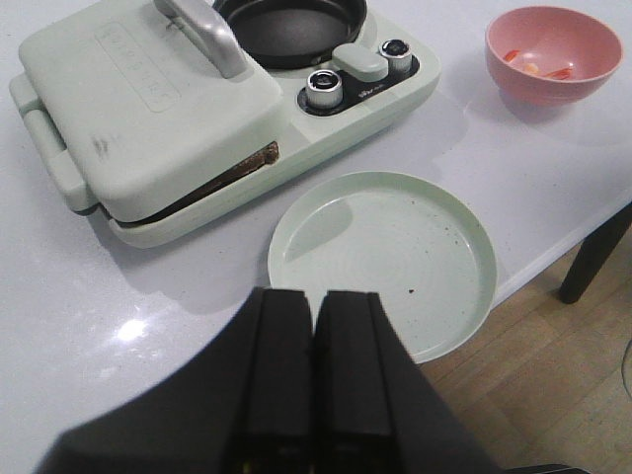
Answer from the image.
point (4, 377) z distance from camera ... 37 cm
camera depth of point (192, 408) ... 7 cm
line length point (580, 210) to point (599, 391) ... 90 cm
